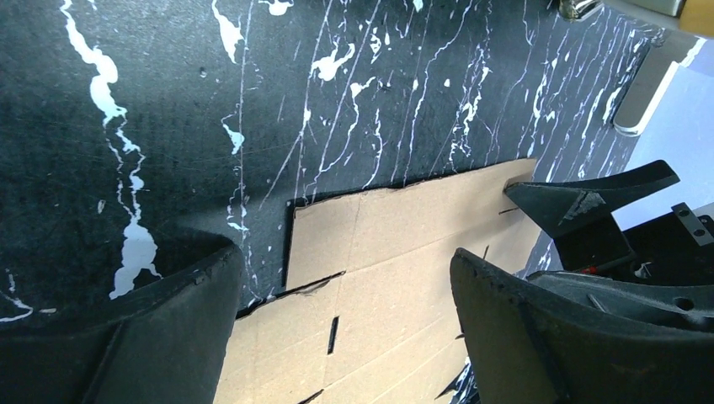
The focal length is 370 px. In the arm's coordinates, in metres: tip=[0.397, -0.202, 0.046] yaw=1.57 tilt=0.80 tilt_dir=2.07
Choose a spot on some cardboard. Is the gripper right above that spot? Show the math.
Cardboard: pixel (382, 235)
Going straight down, the gripper lands at: (304, 221)
Error right in the image ≈ 0.052 m
Error up in the image ≈ -0.031 m
Image right, in the arm's axes = (cos(yaw), sin(yaw)) = (cos(1.57), sin(1.57)) = (0.001, 1.000)
Image up, in the arm's axes = (-sin(yaw), cos(yaw)) = (-1.000, 0.001)
Move = error right × image right + error up × image up = 0.052 × (0.001, 1.000) + (-0.031) × (-1.000, 0.001) = (0.031, 0.052) m
Goal = tip + move = (0.397, -0.202) + (0.031, 0.052) = (0.428, -0.150) m
Length of the move = √(0.031² + 0.052²) = 0.061 m
Lined up (within 0.02 m)? 0.061 ≥ 0.02, so no
